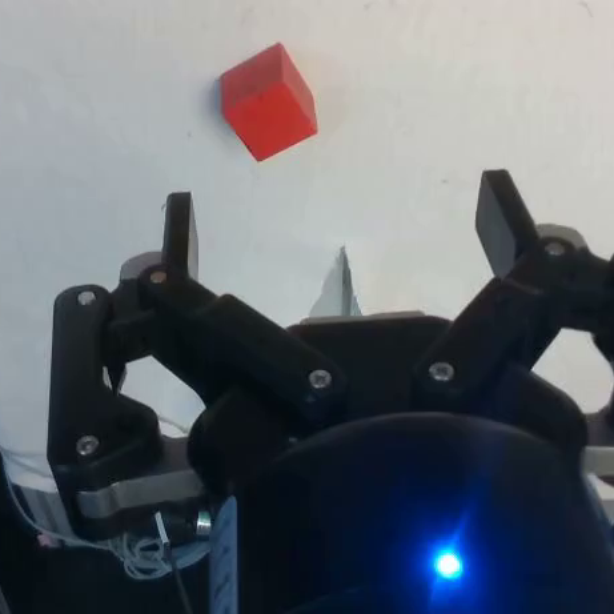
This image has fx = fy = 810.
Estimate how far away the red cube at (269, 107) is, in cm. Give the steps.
Real span ≈ 6.8 cm
Edges: (243, 61), (290, 145)
Span in the image = √((290 − 243)² + (145 − 61)²) = 96 px
Distance from the camera = focal length × real span ÷ span in the image = 810 × 6.8 ÷ 96 = 57.4 cm
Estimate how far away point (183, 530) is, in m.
1.006
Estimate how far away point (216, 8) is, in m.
0.546
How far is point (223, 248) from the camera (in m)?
0.700
